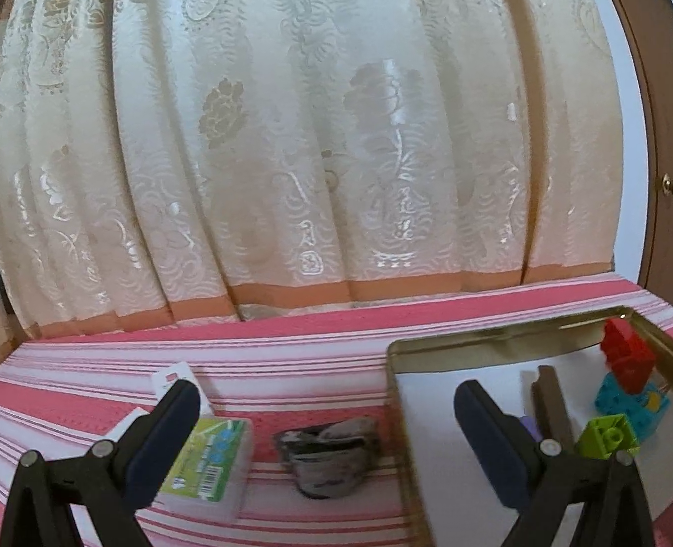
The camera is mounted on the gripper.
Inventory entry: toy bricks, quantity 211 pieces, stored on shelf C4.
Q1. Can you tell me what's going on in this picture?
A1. Two dark gripper parts reach over a striped surface holding a few small items and a tray of colourful pieces, with a curtain hanging behind.

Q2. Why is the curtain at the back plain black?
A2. The curtain isn't black; it's a pale cream colour with a floral pattern.

Q3. Looking at this photo, what's the depth of the cream patterned curtain at <310, 153>? Roughly is fine. Reply in plain English.
A3. Depth: 0.32 metres.

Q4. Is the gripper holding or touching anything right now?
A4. No, nothing.

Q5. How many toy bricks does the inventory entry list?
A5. The entry lists 211 pieces.

Q6. Give me the range from the camera to the point at <151, 225>. Roughly is fine. Reply in plain English.
A6. About 0.32 metres from the camera.

Q7. Could you work out the distance between the long brown block at <554, 404> and the red-and-white striped cloth at <285, 525>? Roughly is fine. Reply in plain English.
A7. About 0.19 metres apart.

Q8. I'm trying to figure out if the red-and-white striped cloth at <285, 525> or the long brown block at <554, 404> is closer to the camera. Which? Reply in plain English.
A8. The red-and-white striped cloth, I think.

